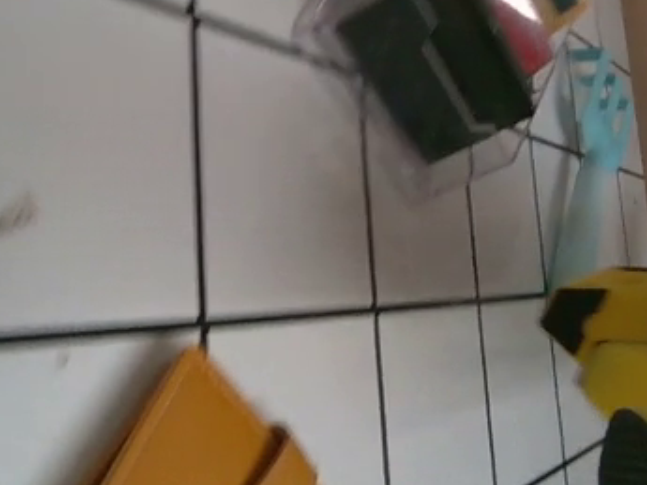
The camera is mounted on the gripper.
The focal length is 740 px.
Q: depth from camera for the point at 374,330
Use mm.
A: Somewhere near 310 mm.
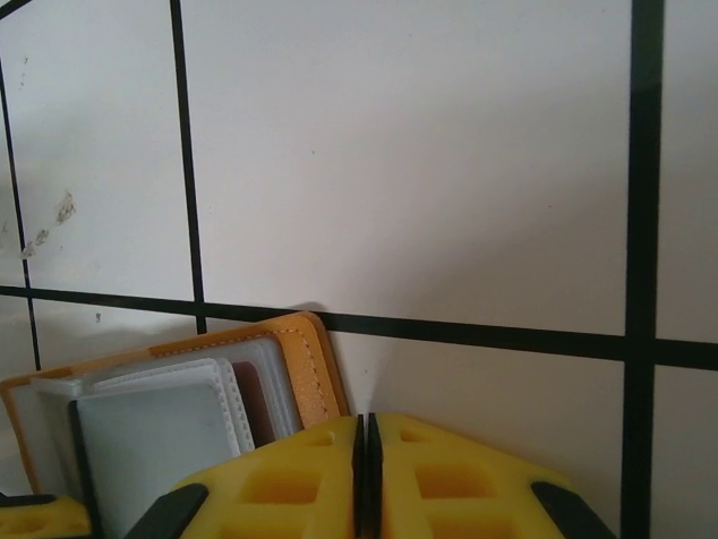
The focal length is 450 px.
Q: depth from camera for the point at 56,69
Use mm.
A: Somewhere near 143 mm.
